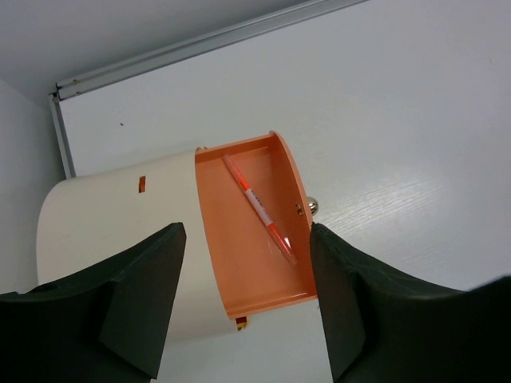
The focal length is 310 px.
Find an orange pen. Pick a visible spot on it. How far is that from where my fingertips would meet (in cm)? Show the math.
Where the fingertips would meet: at (244, 230), depth ≈ 14.9 cm
Orange pen: at (251, 195), depth ≈ 35.9 cm
Forward = object depth - fingertip depth = 35.9 - 14.9 = 21.0 cm
Right of the fingertips ≈ -0.2 cm
Down from the fingertips ≈ -1.4 cm
Distance = √(forward² + right² + down²) = √(21.0² + (-0.2)² + (-1.4)²) = 21.0 cm
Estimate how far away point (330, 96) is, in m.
0.595
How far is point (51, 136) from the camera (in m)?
0.684
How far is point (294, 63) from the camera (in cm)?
61.2
